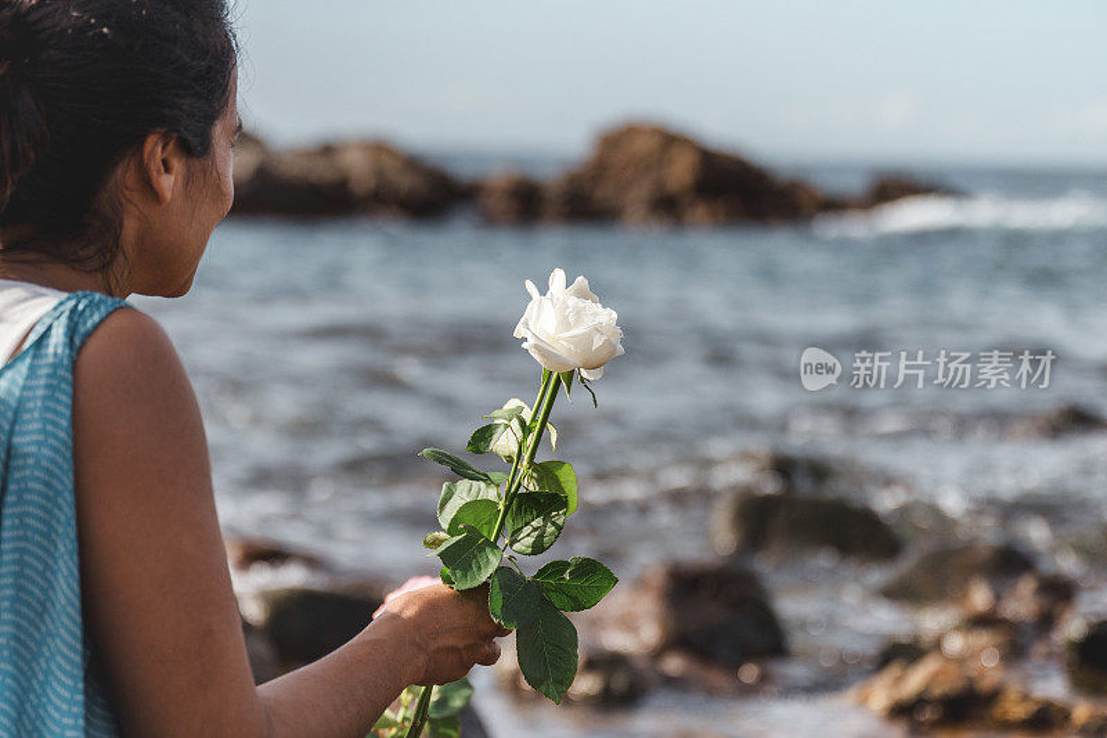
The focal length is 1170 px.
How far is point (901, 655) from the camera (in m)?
5.328
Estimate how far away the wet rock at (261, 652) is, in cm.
405.5
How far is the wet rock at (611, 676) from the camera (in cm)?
474.6
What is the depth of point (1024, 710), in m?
4.539
